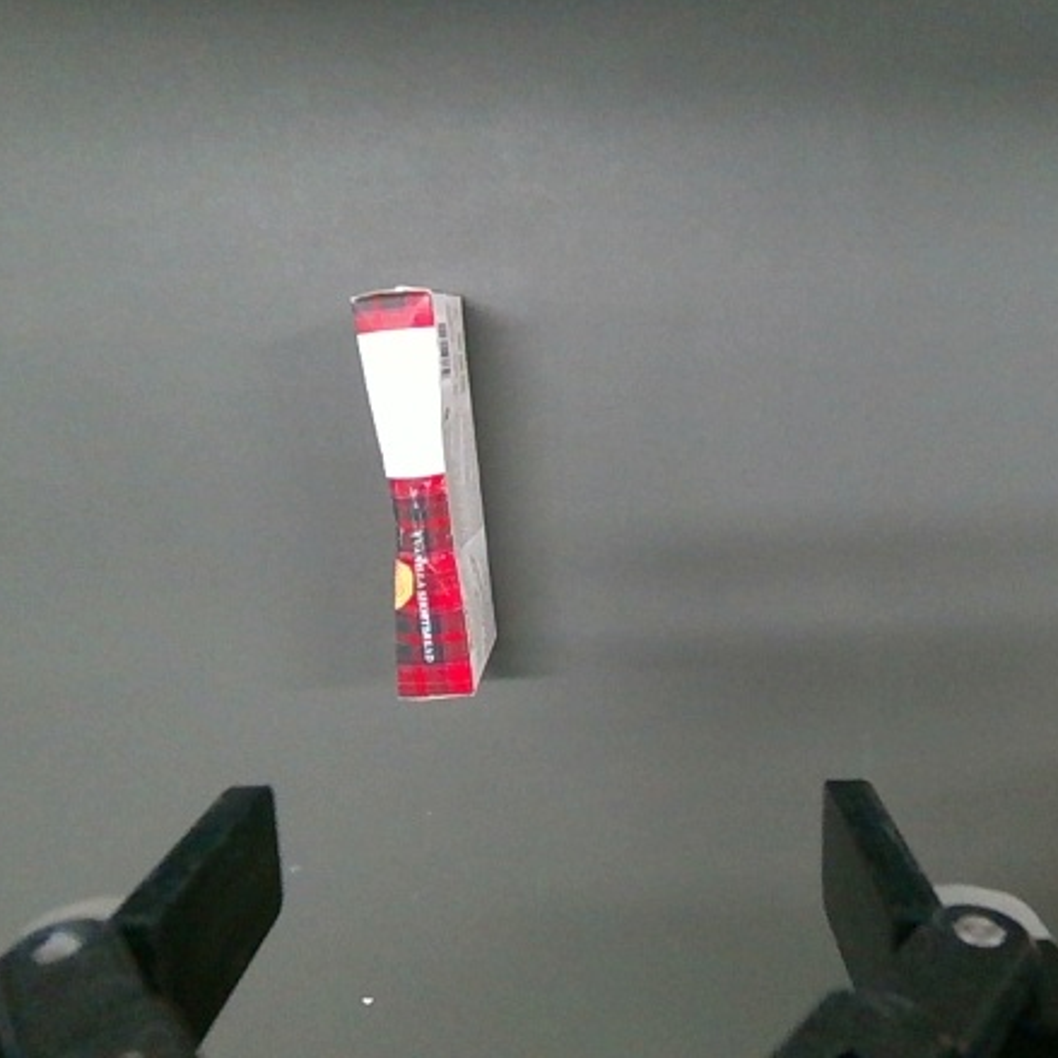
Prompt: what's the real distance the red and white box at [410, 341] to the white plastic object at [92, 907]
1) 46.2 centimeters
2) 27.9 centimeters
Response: 1

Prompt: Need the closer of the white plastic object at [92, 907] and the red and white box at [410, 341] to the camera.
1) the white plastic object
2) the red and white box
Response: 2

